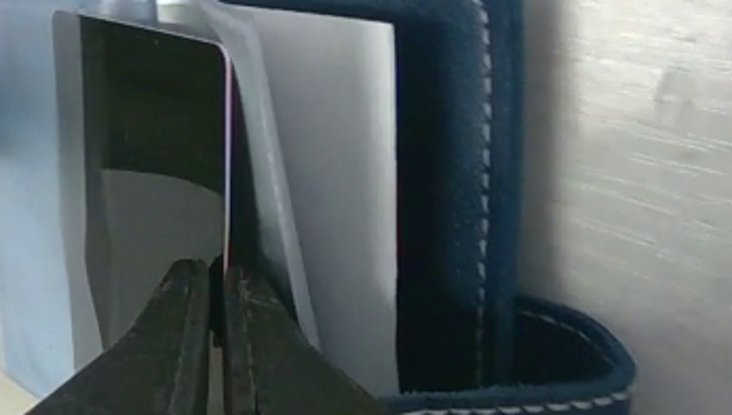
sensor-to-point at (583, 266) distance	12 centimeters
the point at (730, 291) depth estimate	11 centimeters
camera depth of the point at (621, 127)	11 centimeters
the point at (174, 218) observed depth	16 centimeters
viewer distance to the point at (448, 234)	13 centimeters
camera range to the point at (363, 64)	12 centimeters
